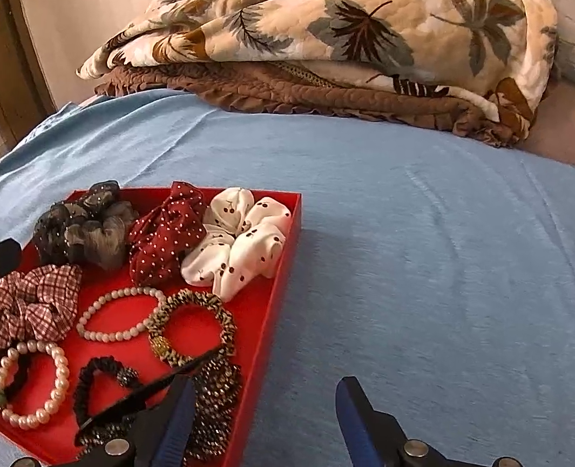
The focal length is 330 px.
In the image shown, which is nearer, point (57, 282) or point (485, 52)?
point (57, 282)

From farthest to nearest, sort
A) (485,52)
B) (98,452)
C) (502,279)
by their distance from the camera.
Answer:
(485,52)
(502,279)
(98,452)

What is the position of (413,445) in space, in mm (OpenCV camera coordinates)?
(34, 52, 68)

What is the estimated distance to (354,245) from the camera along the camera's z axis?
26.8 cm

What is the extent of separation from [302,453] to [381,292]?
4.97 inches

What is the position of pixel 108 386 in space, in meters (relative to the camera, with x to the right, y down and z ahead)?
(-0.113, 0.092, 0.169)

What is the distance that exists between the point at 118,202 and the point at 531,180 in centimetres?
48.6

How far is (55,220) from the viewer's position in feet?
0.741

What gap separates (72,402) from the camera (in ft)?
0.521

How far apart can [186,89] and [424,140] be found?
1.298ft

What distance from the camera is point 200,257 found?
0.216 m

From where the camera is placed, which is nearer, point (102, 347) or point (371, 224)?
point (102, 347)

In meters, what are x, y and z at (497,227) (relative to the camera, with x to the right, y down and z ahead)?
(0.209, -0.016, 0.285)

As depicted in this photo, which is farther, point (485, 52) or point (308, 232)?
point (485, 52)

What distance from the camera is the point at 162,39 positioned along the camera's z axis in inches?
19.35

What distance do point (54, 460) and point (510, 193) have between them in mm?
491

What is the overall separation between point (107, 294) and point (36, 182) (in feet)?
1.100

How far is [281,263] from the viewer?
0.205m

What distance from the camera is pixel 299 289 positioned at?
235 millimetres

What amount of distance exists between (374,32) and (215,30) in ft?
0.800

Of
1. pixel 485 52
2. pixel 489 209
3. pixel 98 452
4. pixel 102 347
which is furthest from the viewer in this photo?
pixel 485 52

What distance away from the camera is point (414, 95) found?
44.4 cm

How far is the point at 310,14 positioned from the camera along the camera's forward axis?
0.403m
